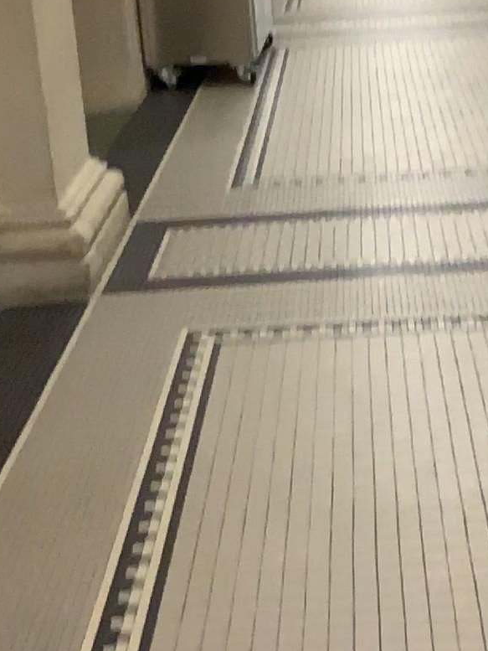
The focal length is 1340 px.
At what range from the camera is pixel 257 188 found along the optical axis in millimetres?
4856

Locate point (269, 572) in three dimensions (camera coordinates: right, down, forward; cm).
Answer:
(5, 45, 256)

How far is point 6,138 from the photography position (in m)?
3.97

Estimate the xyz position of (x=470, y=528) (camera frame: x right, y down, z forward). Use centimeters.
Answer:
(44, 39, 263)

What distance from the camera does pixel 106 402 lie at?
3321 mm

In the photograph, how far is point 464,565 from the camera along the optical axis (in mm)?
2511

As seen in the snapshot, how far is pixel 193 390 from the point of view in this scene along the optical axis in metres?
3.34

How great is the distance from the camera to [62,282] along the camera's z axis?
410cm

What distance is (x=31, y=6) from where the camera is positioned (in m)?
3.86

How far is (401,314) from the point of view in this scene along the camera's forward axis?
3.69 meters

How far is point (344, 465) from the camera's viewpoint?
9.55 ft
